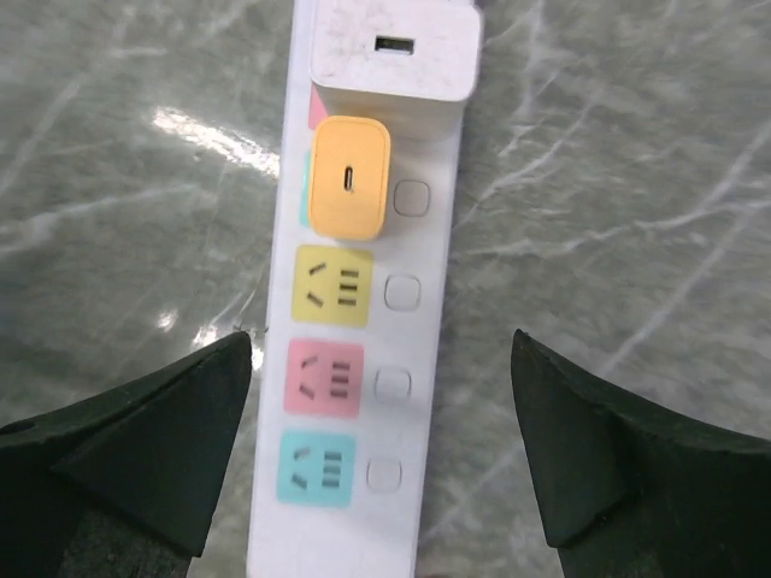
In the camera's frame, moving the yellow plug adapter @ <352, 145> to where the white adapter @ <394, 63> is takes 0.6 inches to the right, 0.8 inches up and 0.6 inches back.
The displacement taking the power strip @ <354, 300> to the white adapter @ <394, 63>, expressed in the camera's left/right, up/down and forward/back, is 0.7 inches to the right, 3.0 inches up and 2.4 inches back.
